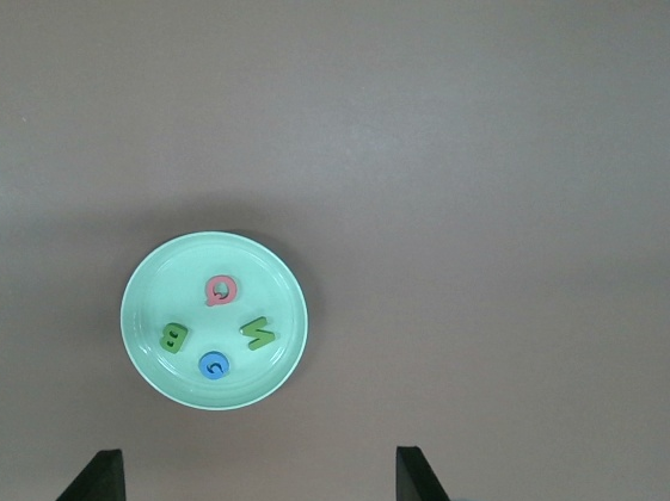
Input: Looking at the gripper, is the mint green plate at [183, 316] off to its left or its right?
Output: left
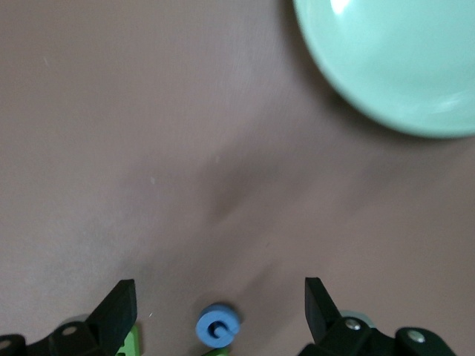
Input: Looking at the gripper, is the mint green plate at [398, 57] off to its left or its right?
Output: right
